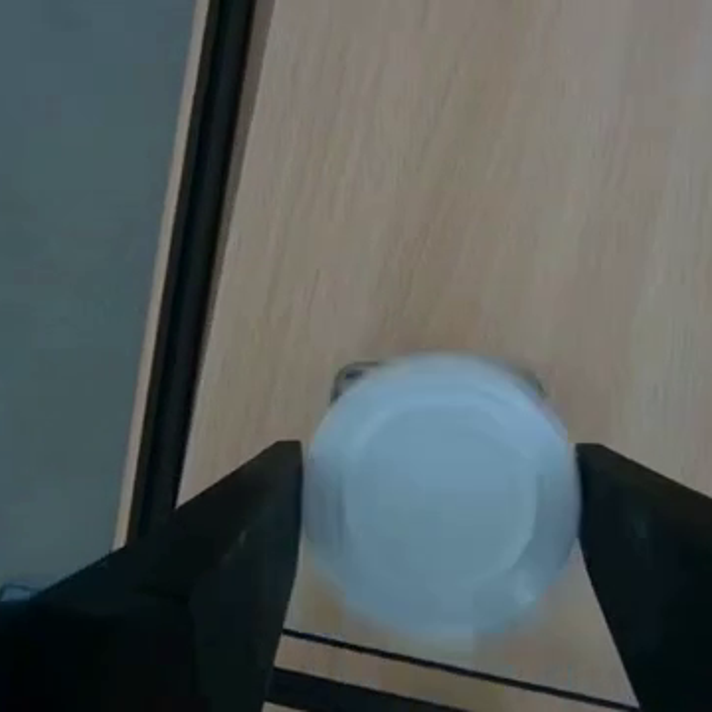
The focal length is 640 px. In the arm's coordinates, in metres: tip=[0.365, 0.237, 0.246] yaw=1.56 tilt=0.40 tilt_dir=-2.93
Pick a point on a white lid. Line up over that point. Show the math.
White lid: at (442, 485)
Going straight down, the gripper lands at: (442, 473)
Error right in the picture ≈ 0.000 m
Error up in the picture ≈ 0.000 m
Picture right, in the arm's axes = (cos(yaw), sin(yaw)) = (cos(1.56), sin(1.56)) = (0.011, 1.000)
Picture up, in the arm's axes = (-sin(yaw), cos(yaw)) = (-1.000, 0.011)
Move = error right · picture right + error up · picture up = 0.000 · (0.011, 1.000) + 0.000 · (-1.000, 0.011) = (0.000, 0.000) m
Goal = tip + move = (0.365, 0.237) + (0.000, 0.000) = (0.365, 0.237) m
Distance to move = √(0.000² + 0.000²) = 0.000 m
Lined up to begin with (within 0.02 m)? 0.000 < 0.02, so yes
